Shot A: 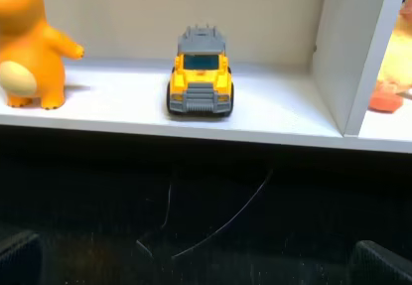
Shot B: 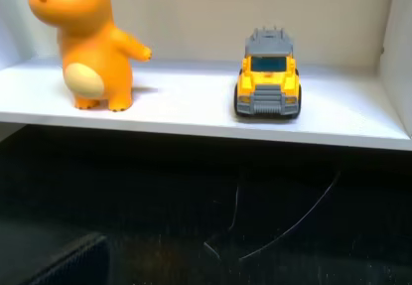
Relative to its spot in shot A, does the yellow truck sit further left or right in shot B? Right.
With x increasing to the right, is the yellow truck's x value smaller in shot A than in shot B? Yes.
